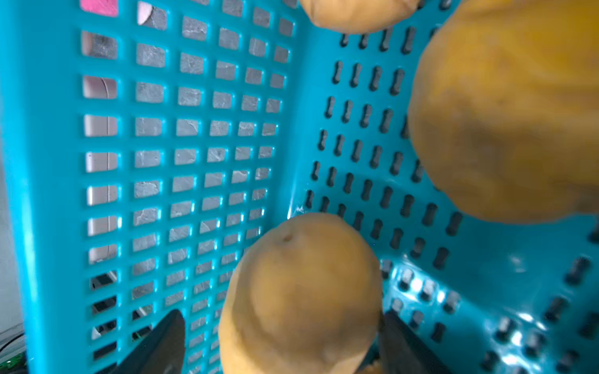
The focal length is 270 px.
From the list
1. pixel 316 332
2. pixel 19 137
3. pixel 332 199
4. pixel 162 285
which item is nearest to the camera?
pixel 19 137

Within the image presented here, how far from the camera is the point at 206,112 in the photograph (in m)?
0.096

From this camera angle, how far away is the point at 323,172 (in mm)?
134

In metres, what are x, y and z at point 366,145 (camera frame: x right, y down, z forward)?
(0.029, -0.017, 0.120)

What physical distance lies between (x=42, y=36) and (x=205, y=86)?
0.144ft

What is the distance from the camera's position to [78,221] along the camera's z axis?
0.249 feet

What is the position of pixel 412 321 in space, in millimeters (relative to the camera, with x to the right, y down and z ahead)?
(51, 57, 129)

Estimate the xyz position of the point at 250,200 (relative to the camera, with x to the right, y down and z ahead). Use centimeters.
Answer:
(-2.5, 0.6, 13.3)

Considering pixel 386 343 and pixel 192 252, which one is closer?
pixel 386 343

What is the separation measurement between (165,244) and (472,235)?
0.118m

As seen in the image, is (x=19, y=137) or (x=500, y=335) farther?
(x=500, y=335)

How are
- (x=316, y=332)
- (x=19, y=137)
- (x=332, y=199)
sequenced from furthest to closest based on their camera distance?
(x=332, y=199) > (x=316, y=332) > (x=19, y=137)

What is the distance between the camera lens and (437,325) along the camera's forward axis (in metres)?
0.123

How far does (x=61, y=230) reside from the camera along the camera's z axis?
2.89 inches

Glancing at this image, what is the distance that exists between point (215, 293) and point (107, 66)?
0.347 ft

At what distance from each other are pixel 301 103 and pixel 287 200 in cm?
4.9

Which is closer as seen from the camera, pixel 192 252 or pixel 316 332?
pixel 316 332

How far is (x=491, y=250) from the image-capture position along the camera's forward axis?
4.15 inches

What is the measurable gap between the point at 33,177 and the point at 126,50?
3.9 centimetres

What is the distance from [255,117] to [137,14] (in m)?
0.055

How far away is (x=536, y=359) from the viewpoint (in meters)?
0.106

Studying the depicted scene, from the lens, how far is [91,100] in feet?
0.226

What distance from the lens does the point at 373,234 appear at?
130 mm
